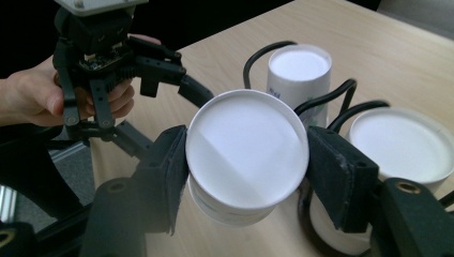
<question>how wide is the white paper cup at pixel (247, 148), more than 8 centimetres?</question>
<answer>no</answer>
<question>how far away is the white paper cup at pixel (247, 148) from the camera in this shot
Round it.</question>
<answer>That's 4 inches.</answer>
